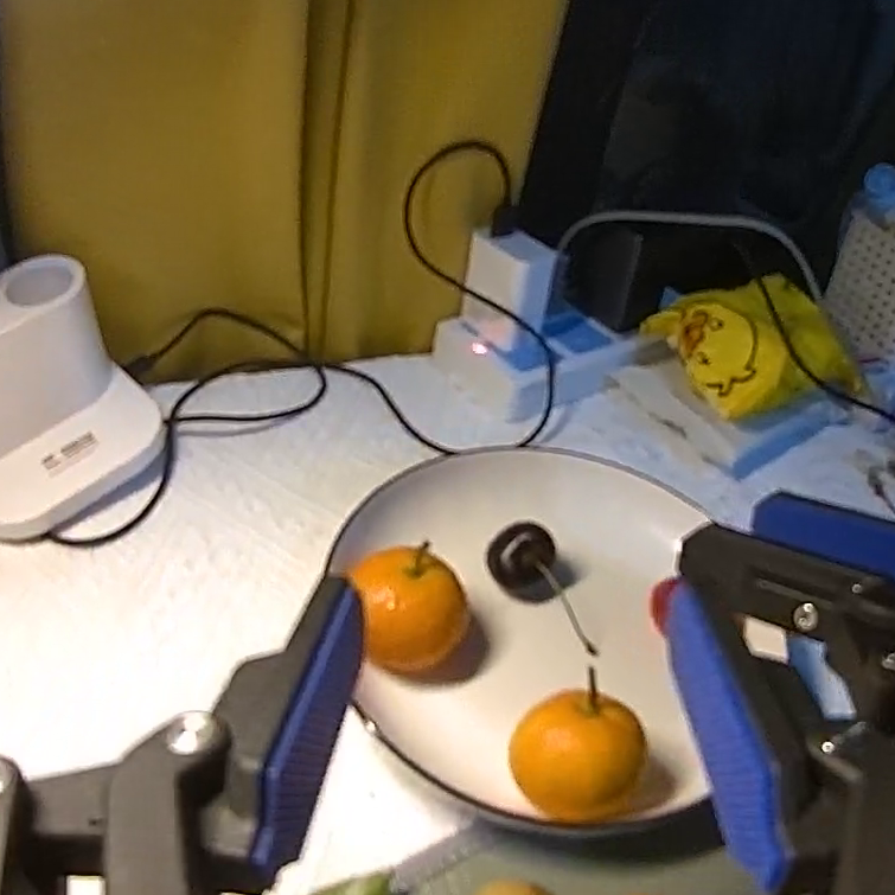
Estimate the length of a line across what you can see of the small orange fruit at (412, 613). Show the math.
True size ≈ 4.4 cm
Edges: (394, 547), (428, 670)
Apparent size = sqrt((428 - 394)^2 + (670 - 547)^2) = 128 px
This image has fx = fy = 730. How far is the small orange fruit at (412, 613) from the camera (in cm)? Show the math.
Distance = focal length * true size / apparent size = 730 * 4.4 / 128 = 25.1 cm
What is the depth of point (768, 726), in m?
0.078
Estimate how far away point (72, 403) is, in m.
0.290
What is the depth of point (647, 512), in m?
0.319
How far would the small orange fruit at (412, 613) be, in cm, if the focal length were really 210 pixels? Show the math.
Distance = focal length * true size / apparent size = 210 * 4.4 / 128 = 7.2 cm
